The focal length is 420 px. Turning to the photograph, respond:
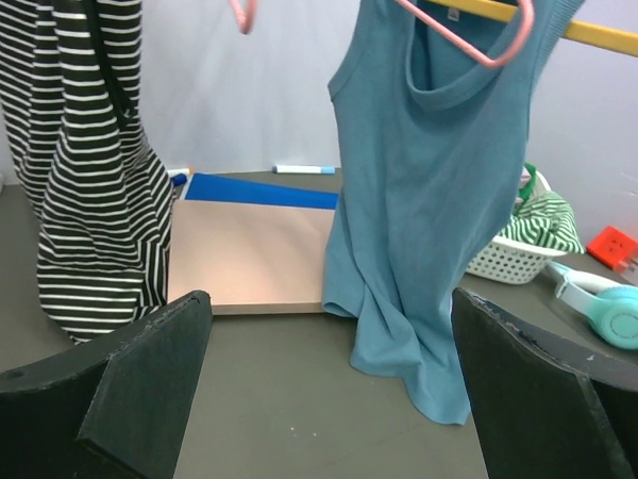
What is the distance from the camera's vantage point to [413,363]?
1.387 feet

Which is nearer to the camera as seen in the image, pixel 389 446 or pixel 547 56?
pixel 547 56

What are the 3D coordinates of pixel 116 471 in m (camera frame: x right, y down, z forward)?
(-0.042, 0.048, 0.086)

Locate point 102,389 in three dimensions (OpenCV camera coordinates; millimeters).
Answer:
(-42, 29, 81)

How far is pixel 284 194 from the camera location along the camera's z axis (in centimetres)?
70.8

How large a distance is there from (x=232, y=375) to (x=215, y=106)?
1.428 feet

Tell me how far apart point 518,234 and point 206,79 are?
0.512m

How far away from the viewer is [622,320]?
518 millimetres

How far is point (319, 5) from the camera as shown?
2.111 feet

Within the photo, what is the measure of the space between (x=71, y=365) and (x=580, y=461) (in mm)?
96

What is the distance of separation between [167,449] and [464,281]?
0.553 m

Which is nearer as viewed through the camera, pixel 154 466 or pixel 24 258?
pixel 154 466

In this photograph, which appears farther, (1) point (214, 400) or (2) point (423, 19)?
(1) point (214, 400)

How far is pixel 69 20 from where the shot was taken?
0.253 m

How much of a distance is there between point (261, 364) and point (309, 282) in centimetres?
10.9

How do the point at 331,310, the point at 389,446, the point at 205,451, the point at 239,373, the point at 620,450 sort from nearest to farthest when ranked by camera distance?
the point at 620,450 → the point at 205,451 → the point at 389,446 → the point at 239,373 → the point at 331,310

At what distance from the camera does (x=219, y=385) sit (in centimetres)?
39.5

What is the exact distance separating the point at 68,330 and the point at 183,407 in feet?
1.049

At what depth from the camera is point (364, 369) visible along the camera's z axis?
43.8cm

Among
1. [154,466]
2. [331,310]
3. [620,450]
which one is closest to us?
[620,450]

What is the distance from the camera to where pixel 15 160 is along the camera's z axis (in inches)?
17.05

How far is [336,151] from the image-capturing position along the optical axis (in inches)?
32.17

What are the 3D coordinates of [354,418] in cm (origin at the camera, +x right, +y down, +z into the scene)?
(3.4, 17.1, 39.3)
